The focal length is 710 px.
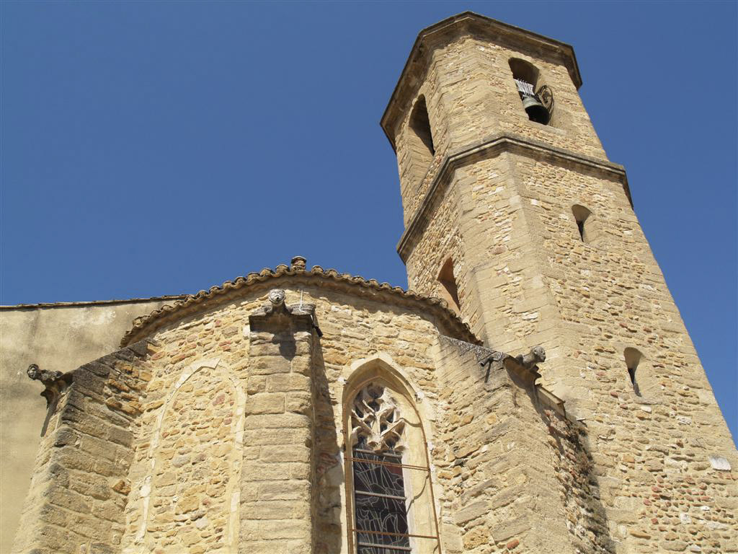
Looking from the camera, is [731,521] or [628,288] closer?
[731,521]

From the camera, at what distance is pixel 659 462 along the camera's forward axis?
8.45 metres

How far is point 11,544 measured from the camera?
809 cm

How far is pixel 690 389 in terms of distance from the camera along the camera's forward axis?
940cm

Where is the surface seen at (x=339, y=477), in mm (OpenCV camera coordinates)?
(-291, 1950, 6902)

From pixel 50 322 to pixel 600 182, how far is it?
353 inches

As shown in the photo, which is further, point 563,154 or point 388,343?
point 563,154

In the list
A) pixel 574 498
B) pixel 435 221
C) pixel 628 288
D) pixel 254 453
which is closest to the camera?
pixel 254 453

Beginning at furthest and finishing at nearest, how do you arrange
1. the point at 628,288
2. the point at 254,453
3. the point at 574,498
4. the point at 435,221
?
the point at 435,221
the point at 628,288
the point at 574,498
the point at 254,453

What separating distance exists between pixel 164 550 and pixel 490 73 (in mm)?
10459

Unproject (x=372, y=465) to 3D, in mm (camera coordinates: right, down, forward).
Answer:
(41, 1961, 7391)

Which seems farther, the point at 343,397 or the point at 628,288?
the point at 628,288

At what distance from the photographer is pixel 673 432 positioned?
8828mm

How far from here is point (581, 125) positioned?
13.4 metres

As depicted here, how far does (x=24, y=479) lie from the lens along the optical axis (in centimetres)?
849

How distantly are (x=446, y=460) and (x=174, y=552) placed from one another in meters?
2.85

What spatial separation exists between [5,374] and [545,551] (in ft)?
23.0

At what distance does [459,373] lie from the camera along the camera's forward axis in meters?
7.91

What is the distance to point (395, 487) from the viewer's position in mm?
7328

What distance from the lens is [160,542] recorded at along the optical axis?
21.8ft

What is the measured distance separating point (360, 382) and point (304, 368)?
1166 millimetres

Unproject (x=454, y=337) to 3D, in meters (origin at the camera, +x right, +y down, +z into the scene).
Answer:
(1.10, 0.77, 9.14)

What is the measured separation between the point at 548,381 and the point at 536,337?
2.41 feet
